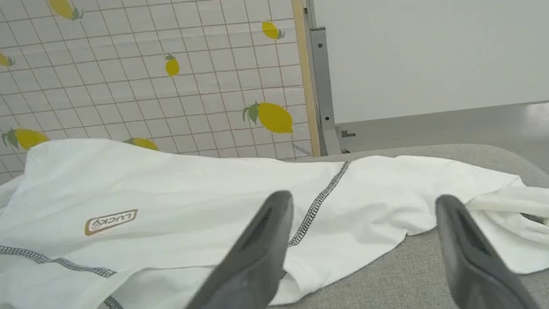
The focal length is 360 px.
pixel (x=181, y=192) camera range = 36 cm.
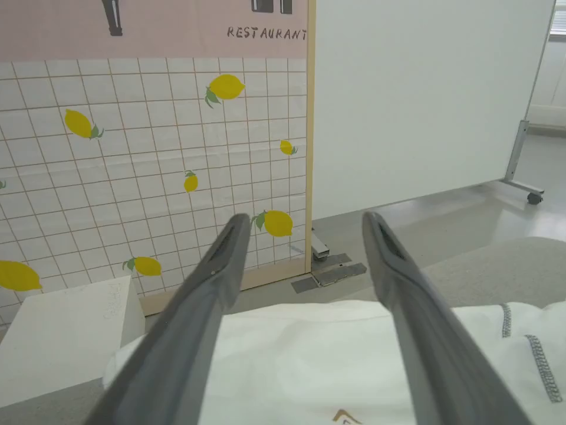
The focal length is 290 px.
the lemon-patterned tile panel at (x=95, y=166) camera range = 58 cm.
